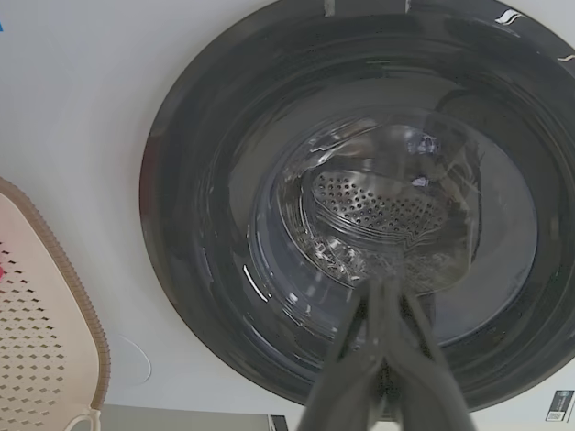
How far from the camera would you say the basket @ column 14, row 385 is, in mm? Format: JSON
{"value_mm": 592}
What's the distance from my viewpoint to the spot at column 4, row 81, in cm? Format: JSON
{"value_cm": 54.1}
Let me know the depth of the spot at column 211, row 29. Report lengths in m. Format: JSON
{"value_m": 0.454}
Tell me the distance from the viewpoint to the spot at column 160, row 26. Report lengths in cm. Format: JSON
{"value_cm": 46.9}
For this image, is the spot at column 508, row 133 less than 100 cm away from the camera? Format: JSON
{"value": true}
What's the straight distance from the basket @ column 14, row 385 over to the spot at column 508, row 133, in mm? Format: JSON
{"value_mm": 627}
